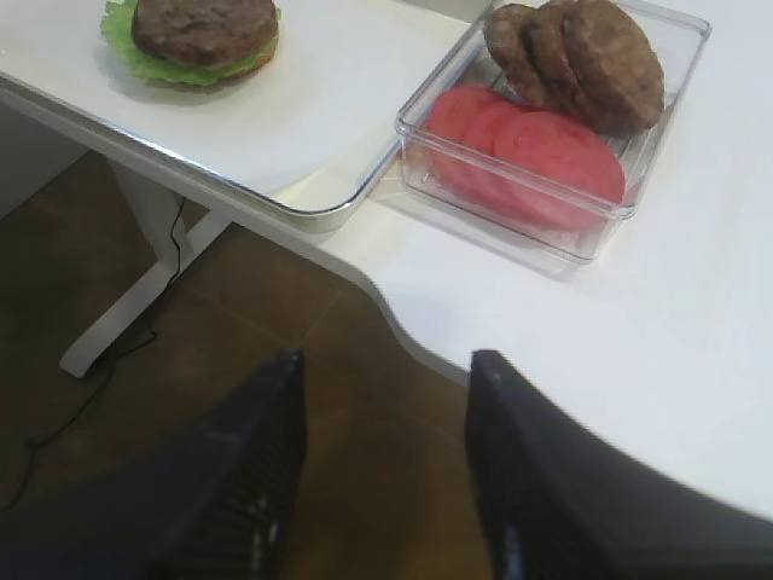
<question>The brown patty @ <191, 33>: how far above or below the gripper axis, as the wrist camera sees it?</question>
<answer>up 7.0 cm</answer>
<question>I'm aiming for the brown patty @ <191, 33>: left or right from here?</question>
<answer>left</answer>
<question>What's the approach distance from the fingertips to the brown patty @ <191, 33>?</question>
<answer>29.3 cm</answer>
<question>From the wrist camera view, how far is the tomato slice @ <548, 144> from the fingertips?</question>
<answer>25.3 cm</answer>
